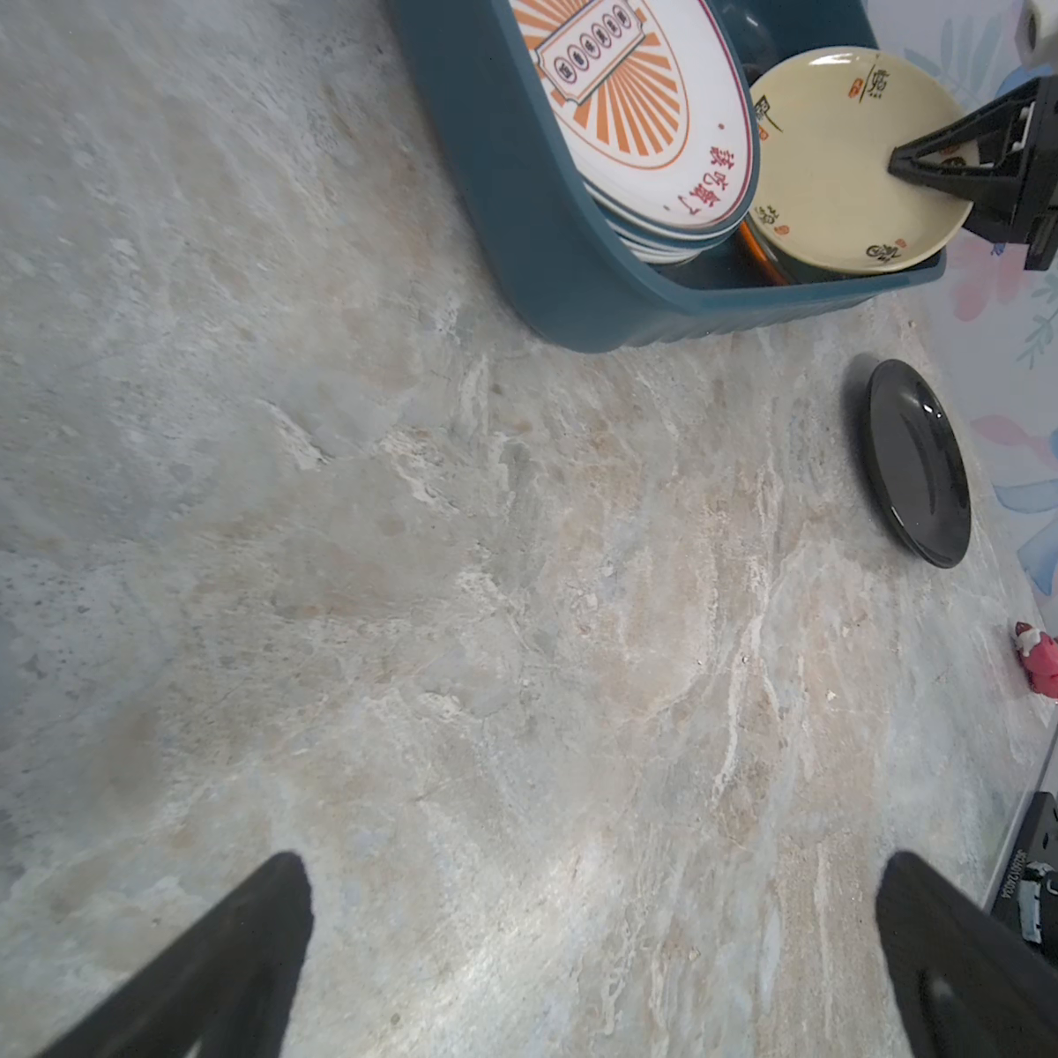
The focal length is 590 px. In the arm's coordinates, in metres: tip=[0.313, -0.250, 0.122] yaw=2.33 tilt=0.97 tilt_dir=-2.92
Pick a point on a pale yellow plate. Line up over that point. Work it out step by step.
Pale yellow plate: at (832, 156)
Going straight down, the gripper lands at: (385, 816)
Gap right in the image ≈ 0.228 m
Gap up in the image ≈ 0.354 m
Image right, in the arm's axes = (cos(yaw), sin(yaw)) = (cos(2.33), sin(2.33)) = (-0.688, 0.725)
Image up, in the arm's axes = (-sin(yaw), cos(yaw)) = (-0.725, -0.688)
Move = gap right · image right + gap up · image up = 0.228 · (-0.688, 0.725) + 0.354 · (-0.725, -0.688) = (-0.414, -0.078) m
Target = tip + move = (0.313, -0.250) + (-0.414, -0.078) = (-0.101, -0.328) m
Distance to move = √((-0.414)² + (-0.078)²) = 0.421 m
Lined up already (within 0.02 m)? 0.421 ≥ 0.02, so no
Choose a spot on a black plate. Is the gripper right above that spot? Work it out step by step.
Black plate: at (916, 465)
Going straight down, the gripper lands at: (385, 816)
Gap right in the image ≈ 0.372 m
Gap up in the image ≈ 0.206 m
Image right, in the arm's axes = (cos(yaw), sin(yaw)) = (cos(2.33), sin(2.33)) = (-0.688, 0.725)
Image up, in the arm's axes = (-sin(yaw), cos(yaw)) = (-0.725, -0.688)
Move = gap right · image right + gap up · image up = 0.372 · (-0.688, 0.725) + 0.206 · (-0.725, -0.688) = (-0.405, 0.128) m
Target = tip + move = (0.313, -0.250) + (-0.405, 0.128) = (-0.092, -0.122) m
Distance to move = √((-0.405)² + 0.128²) = 0.425 m
Lined up (within 0.02 m)? 0.425 ≥ 0.02, so no
